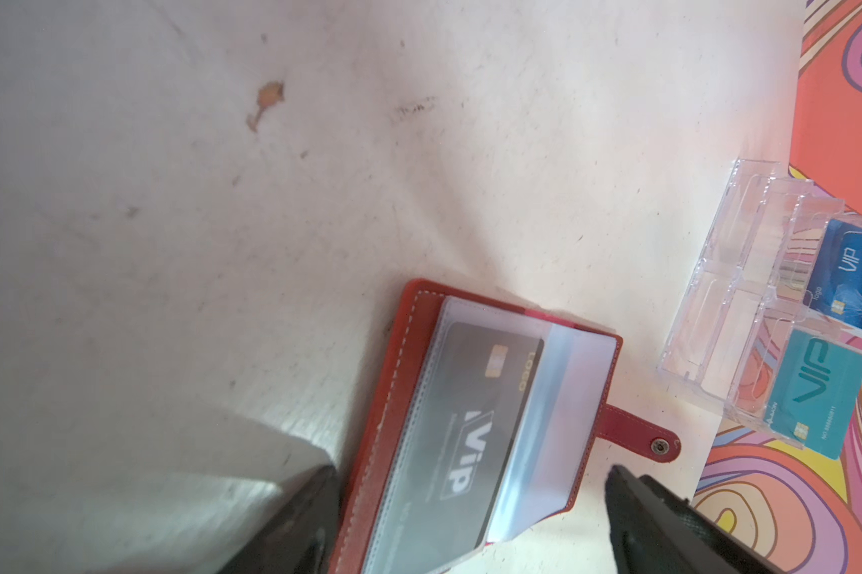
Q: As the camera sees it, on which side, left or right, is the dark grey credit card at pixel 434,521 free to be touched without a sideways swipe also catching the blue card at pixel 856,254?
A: Left.
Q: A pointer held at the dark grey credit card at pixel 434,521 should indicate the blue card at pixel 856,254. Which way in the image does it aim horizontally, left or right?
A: Right.
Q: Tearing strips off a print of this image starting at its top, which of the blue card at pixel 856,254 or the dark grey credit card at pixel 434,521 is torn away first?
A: The blue card.
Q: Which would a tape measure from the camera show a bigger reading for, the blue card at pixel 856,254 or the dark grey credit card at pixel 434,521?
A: The blue card.
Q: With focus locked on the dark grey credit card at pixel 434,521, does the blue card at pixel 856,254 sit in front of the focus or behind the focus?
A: Behind the focus.
